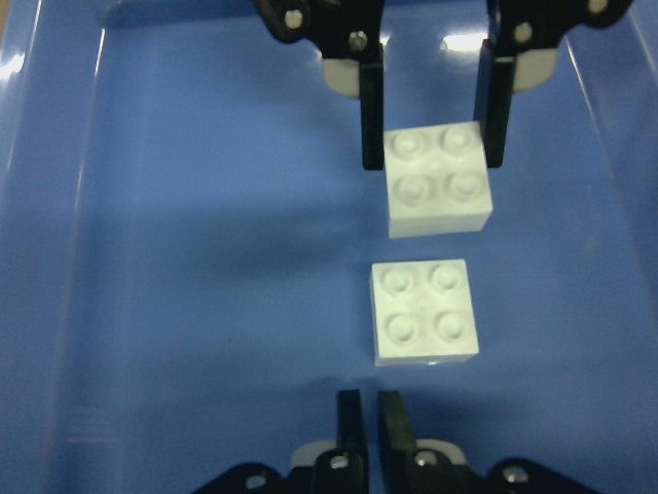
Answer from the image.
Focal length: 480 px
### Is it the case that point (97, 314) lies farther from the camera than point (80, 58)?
No

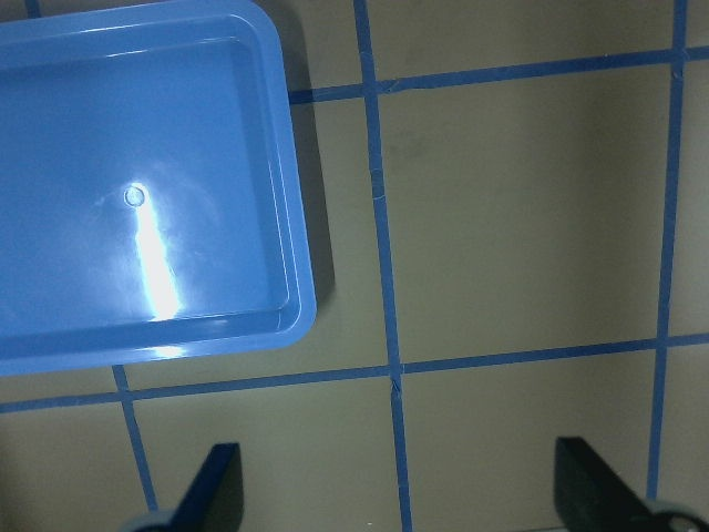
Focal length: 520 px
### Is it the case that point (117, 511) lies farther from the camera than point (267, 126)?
Yes

